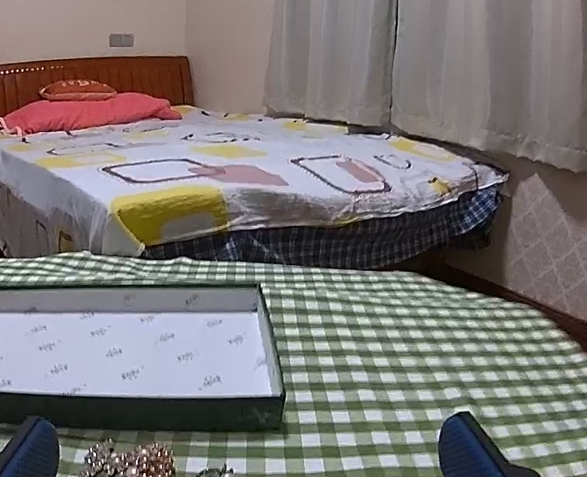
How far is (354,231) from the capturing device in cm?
112.3

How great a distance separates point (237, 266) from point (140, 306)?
233mm

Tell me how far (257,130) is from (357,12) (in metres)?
0.699

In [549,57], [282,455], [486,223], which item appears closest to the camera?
[282,455]

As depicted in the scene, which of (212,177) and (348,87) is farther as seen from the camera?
(348,87)

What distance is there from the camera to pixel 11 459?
0.079 m

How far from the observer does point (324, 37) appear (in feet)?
6.636

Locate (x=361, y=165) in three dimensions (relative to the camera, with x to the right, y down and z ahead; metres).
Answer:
(0.197, -0.210, 1.336)

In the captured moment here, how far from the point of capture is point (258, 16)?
8.116 feet

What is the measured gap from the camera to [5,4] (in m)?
2.091

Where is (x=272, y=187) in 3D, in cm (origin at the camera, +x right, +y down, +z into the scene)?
(-4.1, -10.4, 95.1)

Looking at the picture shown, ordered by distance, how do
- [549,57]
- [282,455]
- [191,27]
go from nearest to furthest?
[282,455] < [549,57] < [191,27]

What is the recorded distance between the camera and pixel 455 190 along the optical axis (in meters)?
1.431

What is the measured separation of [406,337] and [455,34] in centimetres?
148.0

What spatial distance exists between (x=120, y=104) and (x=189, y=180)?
5.427ft

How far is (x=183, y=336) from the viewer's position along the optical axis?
18.67 inches

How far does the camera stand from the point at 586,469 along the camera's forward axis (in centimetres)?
30.6

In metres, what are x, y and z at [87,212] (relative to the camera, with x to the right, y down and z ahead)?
(-0.360, -0.052, 0.775)

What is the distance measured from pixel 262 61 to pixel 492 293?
5.621ft

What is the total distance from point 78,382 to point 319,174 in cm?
87.8

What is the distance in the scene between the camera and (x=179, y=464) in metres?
0.305

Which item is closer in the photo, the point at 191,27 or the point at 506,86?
the point at 506,86

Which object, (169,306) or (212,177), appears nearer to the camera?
(169,306)
